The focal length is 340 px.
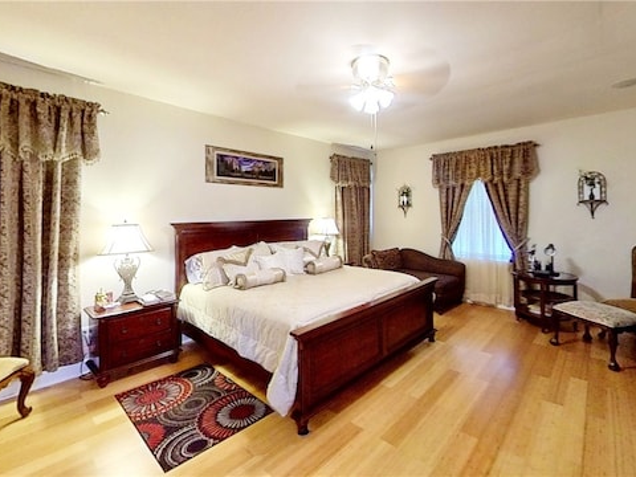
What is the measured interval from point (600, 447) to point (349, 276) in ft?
7.60

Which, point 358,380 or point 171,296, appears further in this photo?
point 171,296

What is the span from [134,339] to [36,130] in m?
1.78

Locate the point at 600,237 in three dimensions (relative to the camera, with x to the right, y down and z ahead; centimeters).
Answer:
(328, -1, 367)

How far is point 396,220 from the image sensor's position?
5602 mm

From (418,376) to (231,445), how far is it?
1.51 meters

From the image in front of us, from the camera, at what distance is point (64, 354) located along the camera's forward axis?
113 inches

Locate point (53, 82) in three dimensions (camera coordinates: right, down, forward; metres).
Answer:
(-2.08, -1.23, 2.83)

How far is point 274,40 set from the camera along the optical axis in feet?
7.21

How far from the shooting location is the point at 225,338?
2760 mm

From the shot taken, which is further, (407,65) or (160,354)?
(160,354)

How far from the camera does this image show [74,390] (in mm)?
2776

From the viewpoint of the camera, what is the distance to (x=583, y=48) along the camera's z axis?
7.26 ft

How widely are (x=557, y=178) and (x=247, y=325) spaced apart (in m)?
3.99

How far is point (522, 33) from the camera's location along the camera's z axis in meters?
2.04

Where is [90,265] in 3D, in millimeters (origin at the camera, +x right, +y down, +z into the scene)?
(-1951, 236, 3071)

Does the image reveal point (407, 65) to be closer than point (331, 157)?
Yes

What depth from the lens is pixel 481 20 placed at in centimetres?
192

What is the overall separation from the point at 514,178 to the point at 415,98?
1.98 metres

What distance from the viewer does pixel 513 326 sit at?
3.76m

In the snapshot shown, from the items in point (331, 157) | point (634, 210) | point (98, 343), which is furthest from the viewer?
point (331, 157)

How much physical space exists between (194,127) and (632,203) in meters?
4.80

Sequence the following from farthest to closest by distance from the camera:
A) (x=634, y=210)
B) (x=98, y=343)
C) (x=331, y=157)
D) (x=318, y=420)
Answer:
(x=331, y=157)
(x=634, y=210)
(x=98, y=343)
(x=318, y=420)
